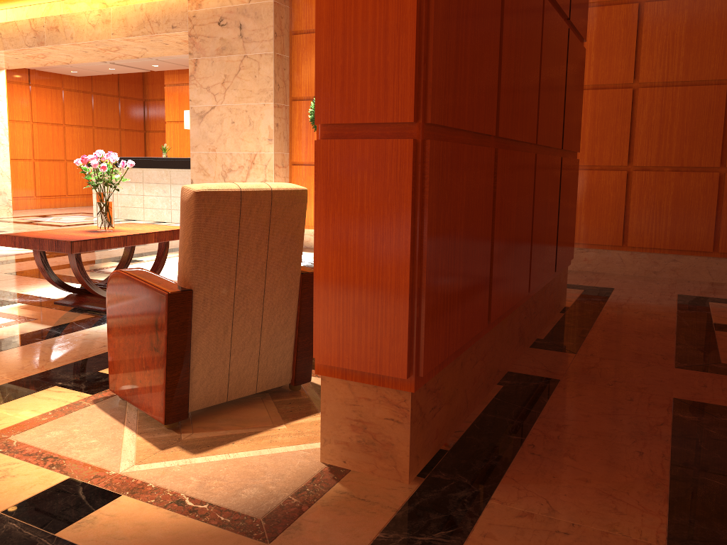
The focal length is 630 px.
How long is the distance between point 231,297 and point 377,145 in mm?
950

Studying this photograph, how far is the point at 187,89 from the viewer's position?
13.6m

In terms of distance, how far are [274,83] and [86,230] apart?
3604mm

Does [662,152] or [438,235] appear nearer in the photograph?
[438,235]

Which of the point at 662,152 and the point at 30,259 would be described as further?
the point at 30,259

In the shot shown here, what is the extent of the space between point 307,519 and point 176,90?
43.1 ft

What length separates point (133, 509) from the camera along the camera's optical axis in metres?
1.90

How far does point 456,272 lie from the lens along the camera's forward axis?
7.36ft

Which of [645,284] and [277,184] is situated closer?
[277,184]

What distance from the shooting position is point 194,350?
2.45 metres

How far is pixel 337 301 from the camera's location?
2.07 m

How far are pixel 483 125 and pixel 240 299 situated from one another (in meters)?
1.18

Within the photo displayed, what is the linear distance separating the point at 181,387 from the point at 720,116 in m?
5.54

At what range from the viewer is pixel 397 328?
1985mm

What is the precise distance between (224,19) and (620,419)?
689cm

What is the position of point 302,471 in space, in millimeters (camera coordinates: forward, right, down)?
(2147, -207, 766)

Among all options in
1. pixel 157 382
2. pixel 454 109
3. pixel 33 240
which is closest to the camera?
pixel 454 109

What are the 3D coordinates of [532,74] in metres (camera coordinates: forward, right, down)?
(3.09, 0.83, -0.85)

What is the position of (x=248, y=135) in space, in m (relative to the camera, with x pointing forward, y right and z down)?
(7.85, -1.43, -1.40)

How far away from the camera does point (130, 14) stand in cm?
851

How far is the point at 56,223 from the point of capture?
10.6 m

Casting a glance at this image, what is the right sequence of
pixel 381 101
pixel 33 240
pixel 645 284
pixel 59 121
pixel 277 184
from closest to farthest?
pixel 381 101
pixel 277 184
pixel 33 240
pixel 645 284
pixel 59 121

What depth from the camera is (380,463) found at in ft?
6.92
